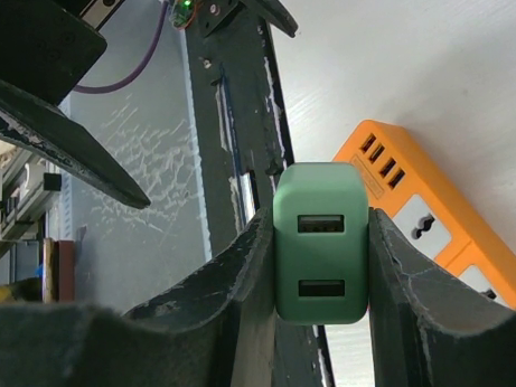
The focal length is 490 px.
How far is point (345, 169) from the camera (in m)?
0.14
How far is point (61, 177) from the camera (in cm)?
75.5
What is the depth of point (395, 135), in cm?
29.4
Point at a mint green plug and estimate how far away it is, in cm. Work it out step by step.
Position in the image: (321, 205)
Edge pixels: (321, 163), (321, 323)
Span in the image = 323 − 163 = 160 px
Actual span ≈ 4.4 cm
Distance from the camera = focal length × actual span ÷ span in the image = 490 × 4.4 ÷ 160 = 13.5 cm
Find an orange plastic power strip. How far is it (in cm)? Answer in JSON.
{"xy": [411, 189], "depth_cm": 26.8}
